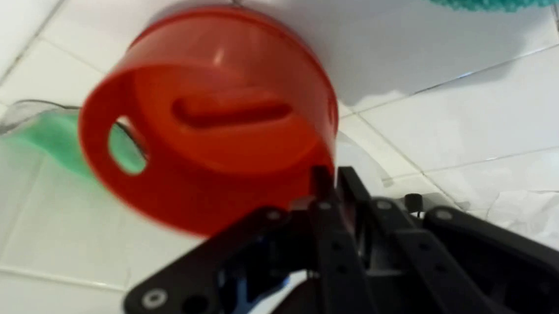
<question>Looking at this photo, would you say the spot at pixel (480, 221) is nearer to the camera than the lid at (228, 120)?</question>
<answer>yes</answer>
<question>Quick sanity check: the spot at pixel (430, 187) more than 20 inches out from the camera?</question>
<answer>no</answer>
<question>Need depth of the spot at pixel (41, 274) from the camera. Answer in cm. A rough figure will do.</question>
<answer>30 centimetres</answer>
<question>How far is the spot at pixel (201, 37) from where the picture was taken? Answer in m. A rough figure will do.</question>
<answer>0.16 metres</answer>
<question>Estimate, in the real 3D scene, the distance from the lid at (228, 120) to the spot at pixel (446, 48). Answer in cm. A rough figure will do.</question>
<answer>13 centimetres</answer>
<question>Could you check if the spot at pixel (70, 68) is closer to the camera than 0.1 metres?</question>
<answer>no</answer>
